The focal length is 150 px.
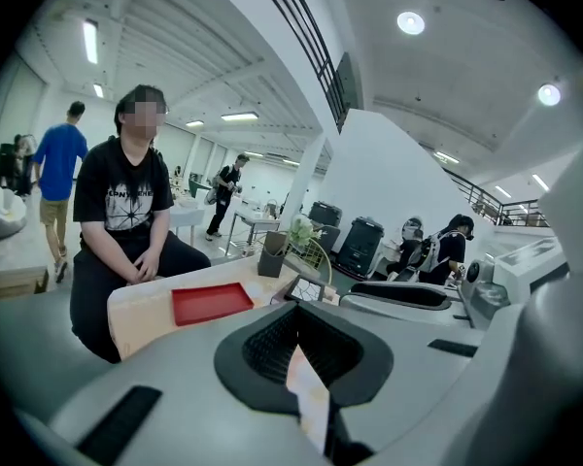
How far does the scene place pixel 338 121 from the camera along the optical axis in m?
3.09

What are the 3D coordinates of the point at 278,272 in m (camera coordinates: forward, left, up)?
(0.549, 0.050, -0.151)

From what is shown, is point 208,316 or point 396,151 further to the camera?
point 396,151

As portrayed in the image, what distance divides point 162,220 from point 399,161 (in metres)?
3.74

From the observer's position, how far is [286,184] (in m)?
5.33

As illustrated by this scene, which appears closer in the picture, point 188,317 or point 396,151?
point 188,317

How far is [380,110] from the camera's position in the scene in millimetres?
3543

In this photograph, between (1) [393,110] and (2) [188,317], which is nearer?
(2) [188,317]

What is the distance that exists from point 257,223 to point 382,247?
2264mm

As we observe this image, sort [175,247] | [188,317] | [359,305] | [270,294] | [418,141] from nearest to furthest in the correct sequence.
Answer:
[359,305]
[188,317]
[270,294]
[175,247]
[418,141]

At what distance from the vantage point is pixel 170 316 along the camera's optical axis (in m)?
0.24

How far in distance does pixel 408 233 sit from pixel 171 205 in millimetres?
3554

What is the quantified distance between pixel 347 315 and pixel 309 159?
9.550 feet

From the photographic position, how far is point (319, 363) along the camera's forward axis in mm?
78

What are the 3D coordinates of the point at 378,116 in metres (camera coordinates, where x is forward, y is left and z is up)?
(2.531, -1.993, 2.687)

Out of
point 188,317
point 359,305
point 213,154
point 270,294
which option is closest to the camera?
point 359,305

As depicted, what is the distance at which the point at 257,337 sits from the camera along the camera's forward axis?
66 mm

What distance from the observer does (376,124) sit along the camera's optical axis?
2567mm

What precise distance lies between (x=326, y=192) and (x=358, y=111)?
225.4cm

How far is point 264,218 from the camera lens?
216.0 cm

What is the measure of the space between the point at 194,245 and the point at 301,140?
11.870 ft

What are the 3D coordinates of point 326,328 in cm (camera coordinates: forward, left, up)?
(7.3, -2.0, -5.4)

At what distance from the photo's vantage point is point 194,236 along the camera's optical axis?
93.88 inches
